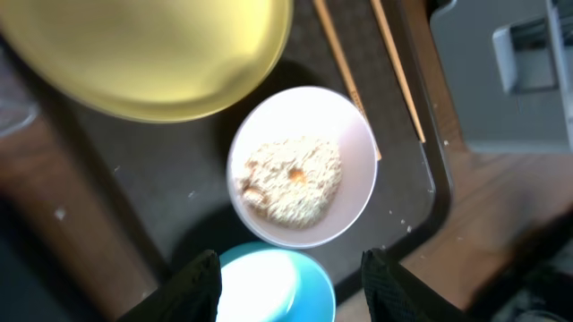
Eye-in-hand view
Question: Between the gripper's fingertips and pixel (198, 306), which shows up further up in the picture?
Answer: In the picture, the gripper's fingertips appear further up.

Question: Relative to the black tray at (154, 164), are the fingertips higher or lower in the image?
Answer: The fingertips are lower in the image.

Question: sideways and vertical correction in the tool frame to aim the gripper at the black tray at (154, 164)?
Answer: The alignment correction needed for the black tray at (154, 164) in the gripper's own frame is 0.101 m left and 0.026 m down.

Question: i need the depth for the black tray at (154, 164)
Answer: The camera is 0.219 m from the black tray at (154, 164).

